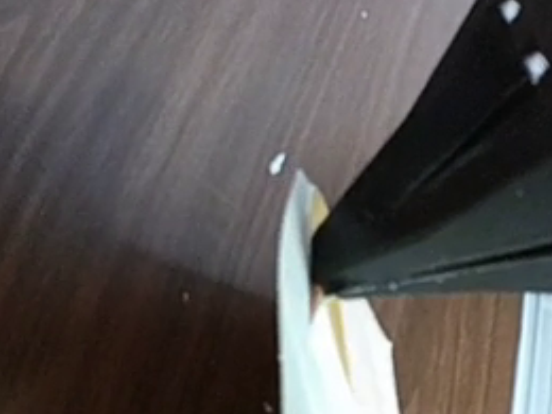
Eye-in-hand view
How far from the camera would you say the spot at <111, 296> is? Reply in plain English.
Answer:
About 16.8 centimetres.
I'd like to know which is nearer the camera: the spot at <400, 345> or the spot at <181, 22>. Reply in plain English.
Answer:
The spot at <181, 22>, by the look of it.
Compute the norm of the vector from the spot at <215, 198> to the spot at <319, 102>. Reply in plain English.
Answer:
6.9 centimetres
